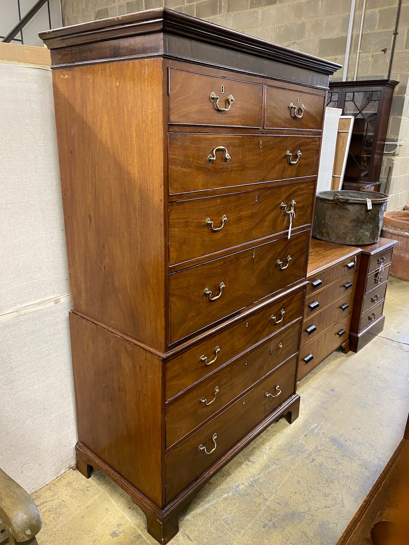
From the image, estimate how long the wooden side panel seen at (114, 192) really is. Use metres.
approx. 1.00 meters
